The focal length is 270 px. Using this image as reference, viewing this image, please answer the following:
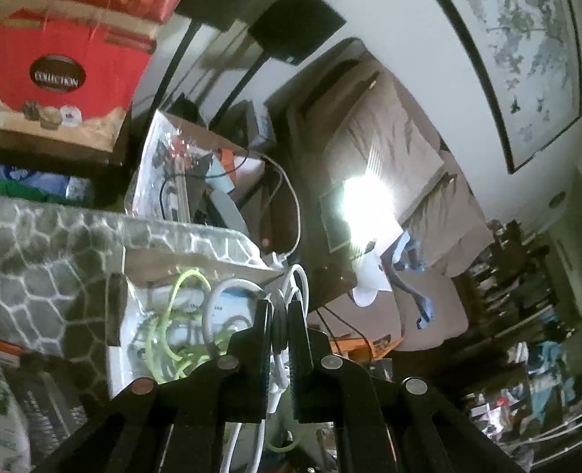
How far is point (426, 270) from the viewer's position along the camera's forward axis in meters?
1.541

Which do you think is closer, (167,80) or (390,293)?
(167,80)

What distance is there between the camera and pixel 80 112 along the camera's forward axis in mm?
367

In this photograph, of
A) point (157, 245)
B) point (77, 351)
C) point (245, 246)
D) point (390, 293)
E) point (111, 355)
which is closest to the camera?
point (111, 355)

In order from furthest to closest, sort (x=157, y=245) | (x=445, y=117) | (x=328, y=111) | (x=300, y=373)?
(x=445, y=117) > (x=328, y=111) > (x=157, y=245) > (x=300, y=373)

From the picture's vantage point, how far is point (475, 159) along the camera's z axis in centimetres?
141.6

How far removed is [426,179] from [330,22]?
2.497ft

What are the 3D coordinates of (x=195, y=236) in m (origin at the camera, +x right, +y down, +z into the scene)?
(-0.113, 0.000, 0.312)

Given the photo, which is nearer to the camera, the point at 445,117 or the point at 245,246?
the point at 245,246

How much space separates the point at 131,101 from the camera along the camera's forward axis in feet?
1.322

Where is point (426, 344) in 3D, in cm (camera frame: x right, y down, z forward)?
(67.6, 53.0, 116.7)

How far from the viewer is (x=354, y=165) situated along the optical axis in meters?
0.816

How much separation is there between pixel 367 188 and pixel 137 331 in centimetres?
50.6

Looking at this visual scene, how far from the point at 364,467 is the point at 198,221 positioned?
0.543 metres

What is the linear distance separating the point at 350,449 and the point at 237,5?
2.244 ft

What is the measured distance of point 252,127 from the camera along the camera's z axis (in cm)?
85.1

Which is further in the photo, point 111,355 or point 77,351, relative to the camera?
point 77,351

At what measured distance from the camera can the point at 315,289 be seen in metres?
0.533

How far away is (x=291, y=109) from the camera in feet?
2.963

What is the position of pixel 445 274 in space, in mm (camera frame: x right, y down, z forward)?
(1168, 279, 1826)

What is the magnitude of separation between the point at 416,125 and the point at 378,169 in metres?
0.292

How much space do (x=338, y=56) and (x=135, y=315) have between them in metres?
0.994

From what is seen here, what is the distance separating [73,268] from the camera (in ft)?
0.625
